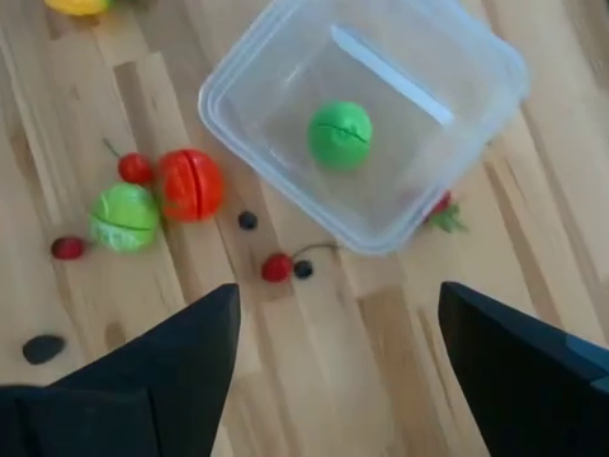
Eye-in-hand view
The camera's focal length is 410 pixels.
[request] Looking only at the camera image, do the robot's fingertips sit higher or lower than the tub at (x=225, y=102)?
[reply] Lower
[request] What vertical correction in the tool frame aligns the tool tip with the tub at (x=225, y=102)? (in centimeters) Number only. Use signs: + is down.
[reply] -3.5
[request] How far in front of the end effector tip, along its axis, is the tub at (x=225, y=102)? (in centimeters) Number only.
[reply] 26.2
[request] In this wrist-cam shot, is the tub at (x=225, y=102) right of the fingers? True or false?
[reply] False
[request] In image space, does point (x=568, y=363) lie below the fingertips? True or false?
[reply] True
